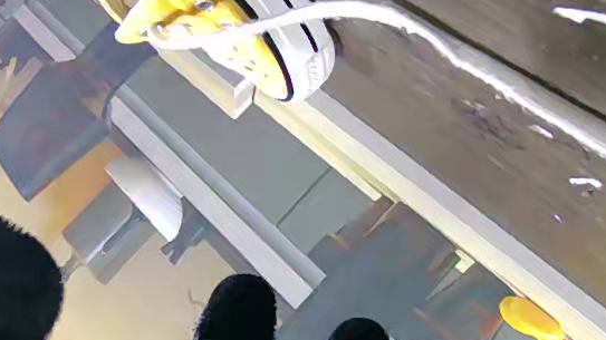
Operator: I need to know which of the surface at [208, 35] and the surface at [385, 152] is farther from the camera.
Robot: the surface at [385, 152]
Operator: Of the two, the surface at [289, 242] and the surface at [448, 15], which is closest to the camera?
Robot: the surface at [448, 15]
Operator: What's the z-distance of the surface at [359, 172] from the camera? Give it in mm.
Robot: 591 mm
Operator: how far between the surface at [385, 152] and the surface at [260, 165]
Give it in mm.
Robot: 137 mm
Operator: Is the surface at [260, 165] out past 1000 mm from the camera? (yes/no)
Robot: no
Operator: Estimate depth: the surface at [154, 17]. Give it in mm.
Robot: 287 mm
